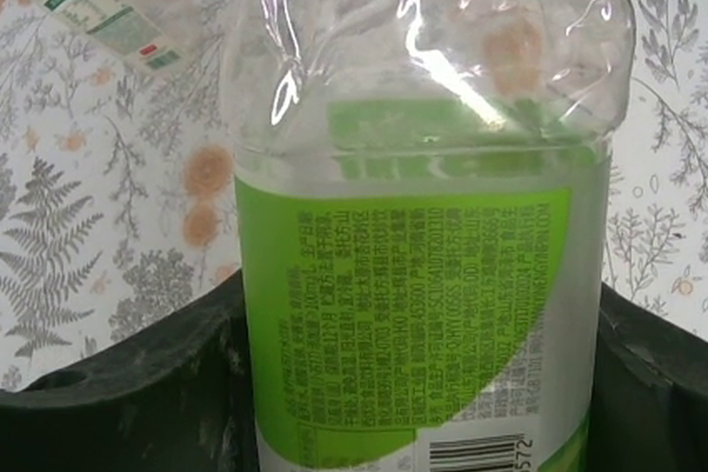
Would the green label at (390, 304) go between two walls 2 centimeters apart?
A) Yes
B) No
B)
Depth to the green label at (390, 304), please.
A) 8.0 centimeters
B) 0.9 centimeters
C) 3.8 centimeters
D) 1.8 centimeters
A)
